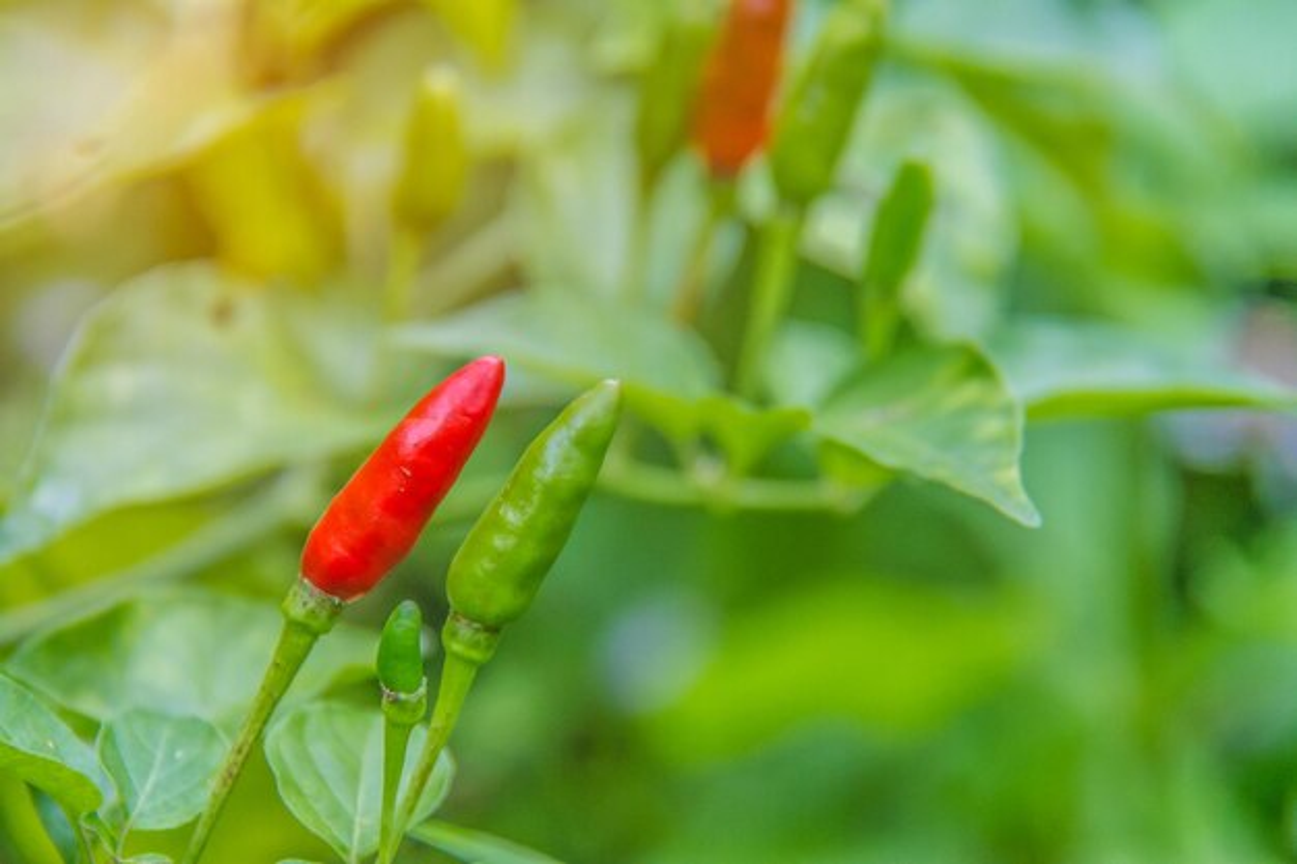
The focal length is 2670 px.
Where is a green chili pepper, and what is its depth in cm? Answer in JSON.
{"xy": [533, 512], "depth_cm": 27.6}
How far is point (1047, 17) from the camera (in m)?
0.48
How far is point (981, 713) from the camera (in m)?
0.52
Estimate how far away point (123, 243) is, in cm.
43.7
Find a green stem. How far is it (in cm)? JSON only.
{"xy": [769, 295], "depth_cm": 38.3}
